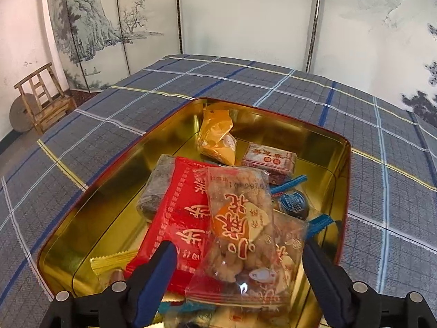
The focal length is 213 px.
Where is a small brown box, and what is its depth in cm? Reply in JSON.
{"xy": [269, 161], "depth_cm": 19.5}
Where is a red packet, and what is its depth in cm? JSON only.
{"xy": [183, 216], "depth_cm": 14.1}
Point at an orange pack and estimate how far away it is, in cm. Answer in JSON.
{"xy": [216, 132], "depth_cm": 19.9}
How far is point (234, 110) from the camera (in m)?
0.225
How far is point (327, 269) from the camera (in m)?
0.081
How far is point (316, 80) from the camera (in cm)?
42.4
